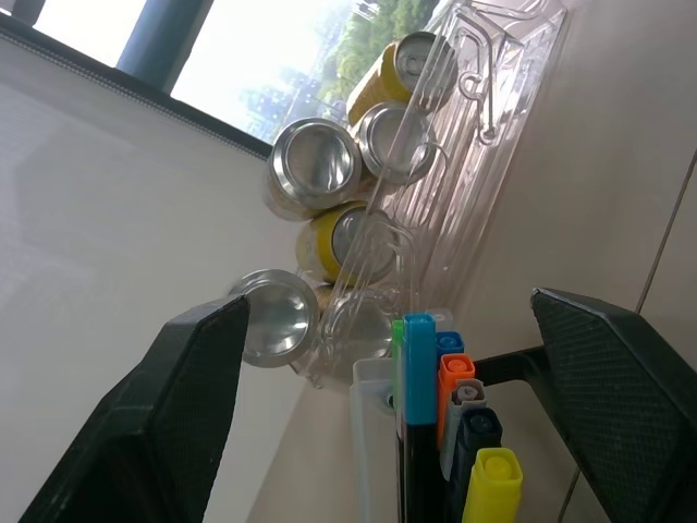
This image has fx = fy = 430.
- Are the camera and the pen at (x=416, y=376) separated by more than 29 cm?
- No
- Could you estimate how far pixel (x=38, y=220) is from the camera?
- It's 20.6 in away.
